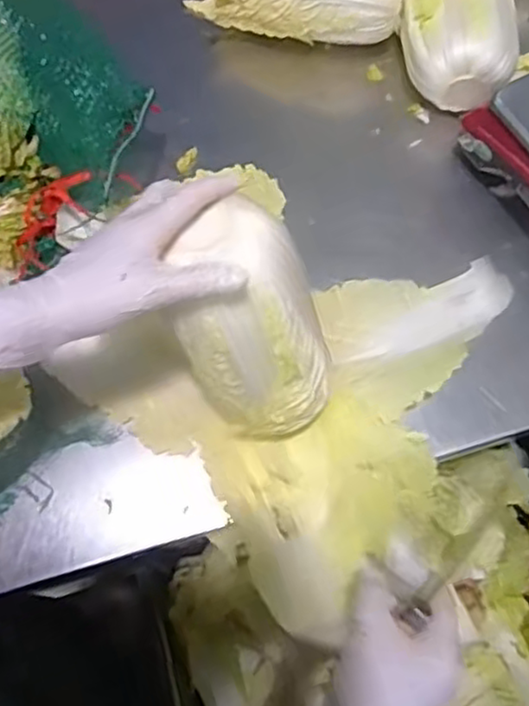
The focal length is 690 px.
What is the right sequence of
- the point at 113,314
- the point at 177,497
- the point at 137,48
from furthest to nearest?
1. the point at 137,48
2. the point at 177,497
3. the point at 113,314

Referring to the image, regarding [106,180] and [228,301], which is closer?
[228,301]

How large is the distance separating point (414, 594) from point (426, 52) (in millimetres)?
497

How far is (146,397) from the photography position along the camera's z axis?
23.19 inches

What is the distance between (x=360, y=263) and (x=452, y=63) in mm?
216

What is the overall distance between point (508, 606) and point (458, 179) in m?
0.57

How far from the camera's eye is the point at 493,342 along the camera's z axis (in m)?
0.63

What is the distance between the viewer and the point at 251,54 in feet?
2.39

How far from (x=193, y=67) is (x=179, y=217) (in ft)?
1.25

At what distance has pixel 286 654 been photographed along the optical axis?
930mm

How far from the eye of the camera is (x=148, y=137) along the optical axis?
0.68 meters

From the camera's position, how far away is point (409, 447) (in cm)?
56.1

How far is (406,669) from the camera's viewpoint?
41.5 centimetres

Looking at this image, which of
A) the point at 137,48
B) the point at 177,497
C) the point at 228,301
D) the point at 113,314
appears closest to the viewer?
the point at 113,314

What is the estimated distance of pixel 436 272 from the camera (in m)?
0.63

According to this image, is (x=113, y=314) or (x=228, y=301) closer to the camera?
(x=113, y=314)

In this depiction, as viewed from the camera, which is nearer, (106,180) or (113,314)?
(113,314)

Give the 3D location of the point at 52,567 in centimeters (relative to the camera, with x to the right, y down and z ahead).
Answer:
(-16.8, 16.4, 55.6)

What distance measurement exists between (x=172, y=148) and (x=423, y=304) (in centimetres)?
29.6

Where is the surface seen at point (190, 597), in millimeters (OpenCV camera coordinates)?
(-99, 313, 939)

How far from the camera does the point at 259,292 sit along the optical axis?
1.423ft

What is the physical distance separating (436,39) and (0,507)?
1.894 ft

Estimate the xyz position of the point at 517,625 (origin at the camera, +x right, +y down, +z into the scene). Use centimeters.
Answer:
(31.9, 33.8, 92.3)
